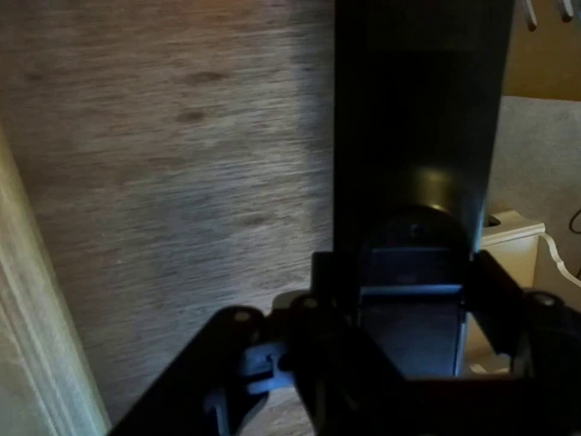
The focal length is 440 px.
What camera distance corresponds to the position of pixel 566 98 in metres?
0.458

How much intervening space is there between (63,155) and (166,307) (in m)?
0.119

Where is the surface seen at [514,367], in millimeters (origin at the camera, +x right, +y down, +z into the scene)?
(63, 42, 120)

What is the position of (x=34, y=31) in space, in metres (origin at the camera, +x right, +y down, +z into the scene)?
(-0.135, -0.099, 0.247)

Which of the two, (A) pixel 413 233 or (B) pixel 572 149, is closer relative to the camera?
(A) pixel 413 233

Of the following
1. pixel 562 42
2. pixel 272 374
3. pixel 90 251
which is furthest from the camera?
pixel 562 42

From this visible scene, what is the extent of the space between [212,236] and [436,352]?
19.0cm

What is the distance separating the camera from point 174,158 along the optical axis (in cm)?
28.6

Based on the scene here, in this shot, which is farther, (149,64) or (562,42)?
(562,42)

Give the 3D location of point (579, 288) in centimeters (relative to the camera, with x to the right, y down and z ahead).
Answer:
(67.9, 16.6, 100.0)

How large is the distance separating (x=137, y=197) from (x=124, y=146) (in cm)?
3.3

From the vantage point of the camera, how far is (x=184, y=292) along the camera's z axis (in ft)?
1.044

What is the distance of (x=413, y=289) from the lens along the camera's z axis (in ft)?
0.486

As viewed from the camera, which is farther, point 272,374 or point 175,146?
point 175,146

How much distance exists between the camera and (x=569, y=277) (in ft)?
3.373

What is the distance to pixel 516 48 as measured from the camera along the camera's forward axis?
0.483 metres

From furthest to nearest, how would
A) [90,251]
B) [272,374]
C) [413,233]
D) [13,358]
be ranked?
[90,251] > [13,358] > [413,233] > [272,374]

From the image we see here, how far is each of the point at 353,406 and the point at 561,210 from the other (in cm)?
139.3

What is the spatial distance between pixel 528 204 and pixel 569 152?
0.599 feet

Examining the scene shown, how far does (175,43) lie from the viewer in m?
0.265

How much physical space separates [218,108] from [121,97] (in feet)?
0.183

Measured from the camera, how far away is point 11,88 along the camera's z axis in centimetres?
25.3

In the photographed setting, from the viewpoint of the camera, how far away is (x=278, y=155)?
0.992 ft
